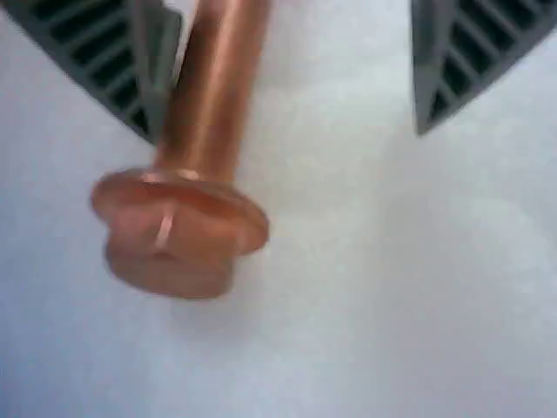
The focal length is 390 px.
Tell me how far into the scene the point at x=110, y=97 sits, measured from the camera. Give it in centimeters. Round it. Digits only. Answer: 8
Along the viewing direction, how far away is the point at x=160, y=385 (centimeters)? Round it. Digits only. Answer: 14
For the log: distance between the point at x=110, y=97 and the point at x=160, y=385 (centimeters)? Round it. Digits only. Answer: 11
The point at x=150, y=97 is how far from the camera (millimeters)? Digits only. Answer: 89
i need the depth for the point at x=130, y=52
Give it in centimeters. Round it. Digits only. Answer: 8
